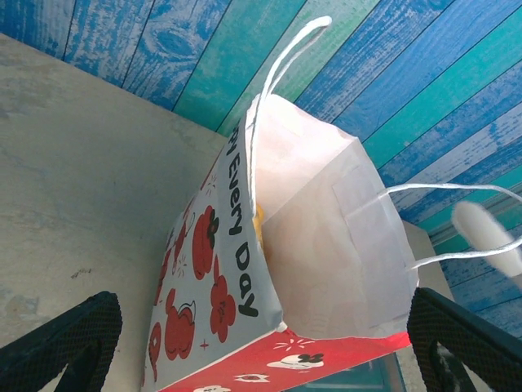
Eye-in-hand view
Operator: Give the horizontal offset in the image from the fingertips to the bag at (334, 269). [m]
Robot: right: 0.067 m
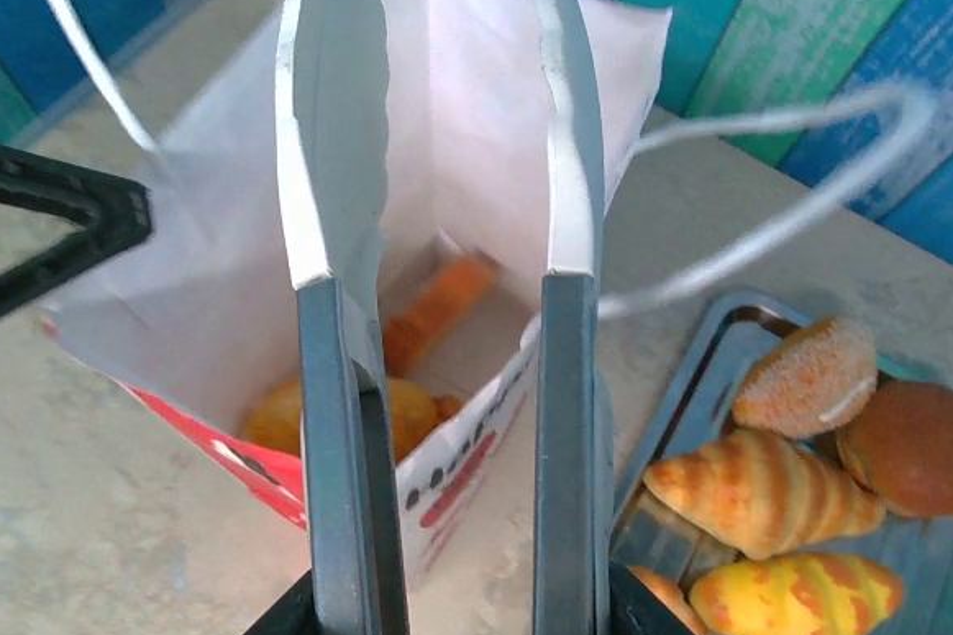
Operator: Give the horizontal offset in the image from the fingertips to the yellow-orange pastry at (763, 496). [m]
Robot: right: 0.180 m
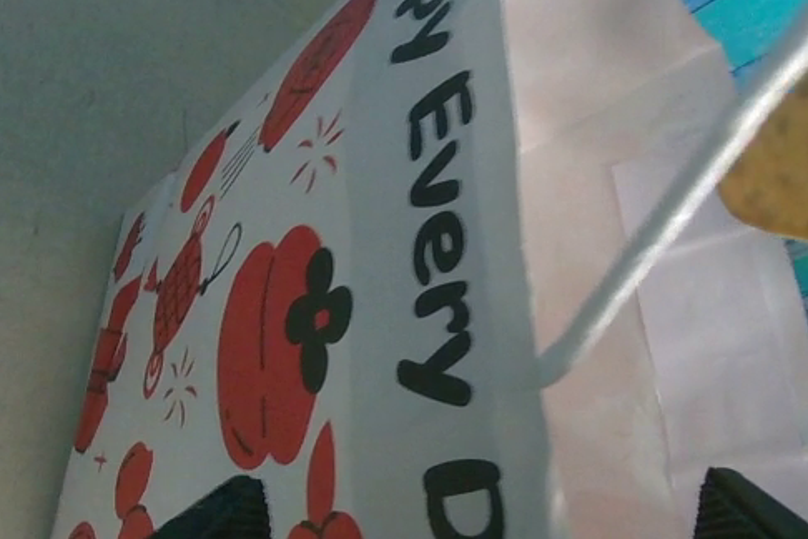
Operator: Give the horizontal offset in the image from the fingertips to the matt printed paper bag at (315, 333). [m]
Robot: left: 0.032 m
